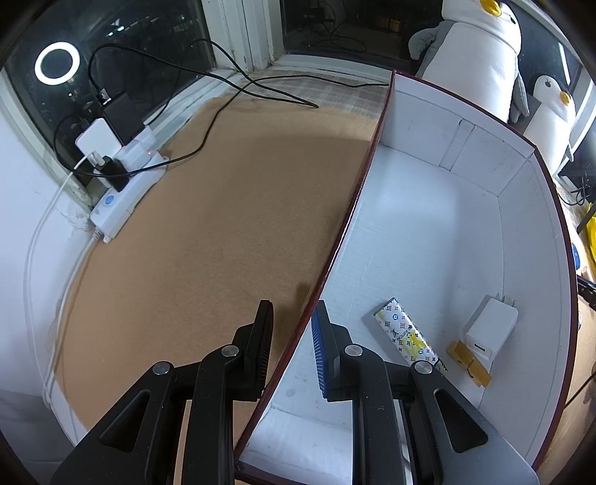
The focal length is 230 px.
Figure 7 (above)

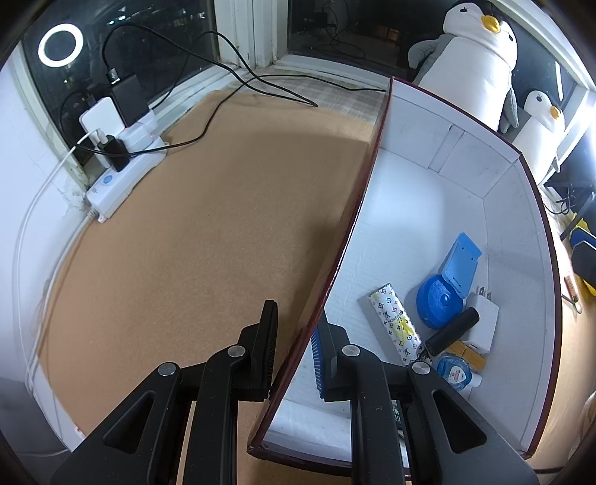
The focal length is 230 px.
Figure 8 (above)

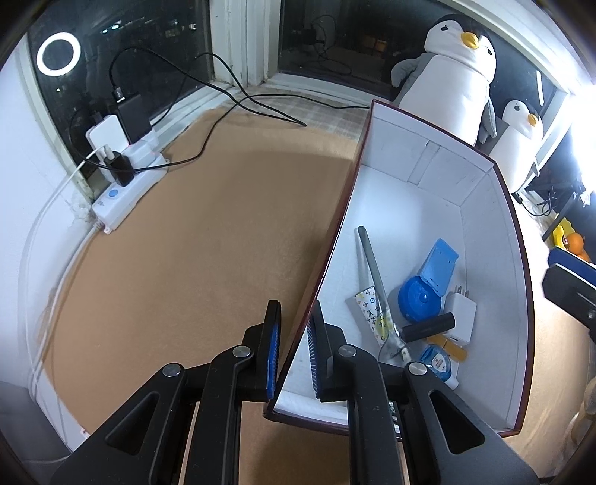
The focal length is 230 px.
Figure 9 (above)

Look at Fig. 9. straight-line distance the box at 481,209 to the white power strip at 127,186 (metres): 0.459
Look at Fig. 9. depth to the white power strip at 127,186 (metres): 0.227
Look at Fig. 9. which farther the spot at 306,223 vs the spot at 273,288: spot at 306,223
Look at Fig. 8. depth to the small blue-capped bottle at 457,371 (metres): 0.132
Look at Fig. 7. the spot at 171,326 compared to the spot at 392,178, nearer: spot at 171,326
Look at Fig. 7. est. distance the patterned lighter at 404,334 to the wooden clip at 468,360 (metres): 0.070
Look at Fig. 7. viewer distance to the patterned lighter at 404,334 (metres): 0.147
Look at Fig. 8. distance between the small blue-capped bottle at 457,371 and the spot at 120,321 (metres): 0.296
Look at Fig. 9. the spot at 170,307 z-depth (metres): 0.190
